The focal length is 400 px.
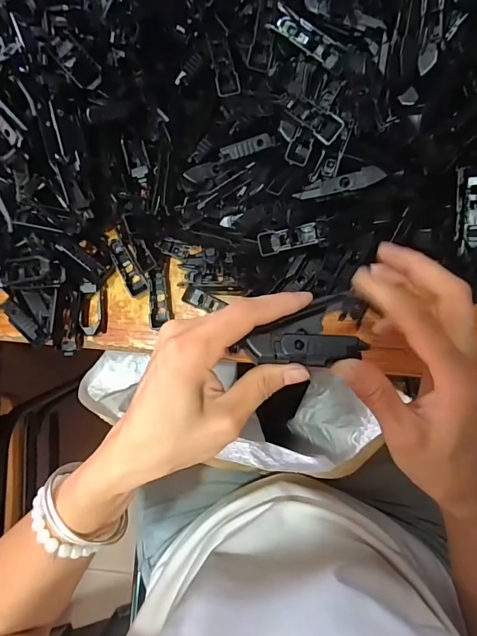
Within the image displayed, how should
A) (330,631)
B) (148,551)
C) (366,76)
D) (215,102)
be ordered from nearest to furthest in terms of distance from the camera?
(330,631) → (366,76) → (215,102) → (148,551)

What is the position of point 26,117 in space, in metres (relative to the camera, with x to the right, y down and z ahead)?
(-0.170, -0.161, 0.323)

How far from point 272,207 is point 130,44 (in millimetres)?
168

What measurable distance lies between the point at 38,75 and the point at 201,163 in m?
0.140

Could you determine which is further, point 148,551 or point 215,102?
point 148,551

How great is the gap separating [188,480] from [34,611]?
218 mm

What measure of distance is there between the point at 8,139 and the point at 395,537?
47.2 cm

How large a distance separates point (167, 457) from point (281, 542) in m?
0.153

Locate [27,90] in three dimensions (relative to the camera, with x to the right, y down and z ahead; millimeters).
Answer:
(-167, -180, 319)

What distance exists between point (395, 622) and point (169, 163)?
344 millimetres

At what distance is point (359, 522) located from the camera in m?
0.337

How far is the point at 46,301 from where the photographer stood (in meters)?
0.359

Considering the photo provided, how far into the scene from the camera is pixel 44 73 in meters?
0.317

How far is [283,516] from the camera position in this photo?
32.4 centimetres

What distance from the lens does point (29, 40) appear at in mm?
302

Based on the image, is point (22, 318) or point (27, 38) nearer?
point (27, 38)

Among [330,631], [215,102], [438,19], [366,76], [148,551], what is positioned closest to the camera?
[330,631]

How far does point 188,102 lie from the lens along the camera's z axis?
1.134 ft

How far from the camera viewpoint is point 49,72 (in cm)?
31.8

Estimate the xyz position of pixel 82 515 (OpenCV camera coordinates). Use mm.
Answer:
(-92, 116, 238)

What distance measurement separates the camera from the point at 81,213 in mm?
345

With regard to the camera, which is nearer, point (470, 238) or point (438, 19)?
point (438, 19)

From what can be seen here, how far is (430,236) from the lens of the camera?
33.4 centimetres
